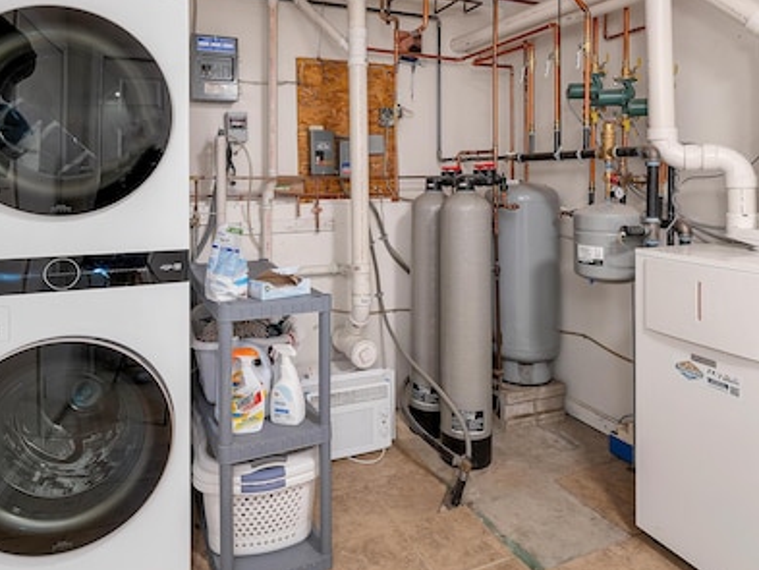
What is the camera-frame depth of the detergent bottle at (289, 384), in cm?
201.4
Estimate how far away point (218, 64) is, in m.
2.90
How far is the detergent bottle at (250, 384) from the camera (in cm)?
193.2
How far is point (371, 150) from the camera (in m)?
3.25
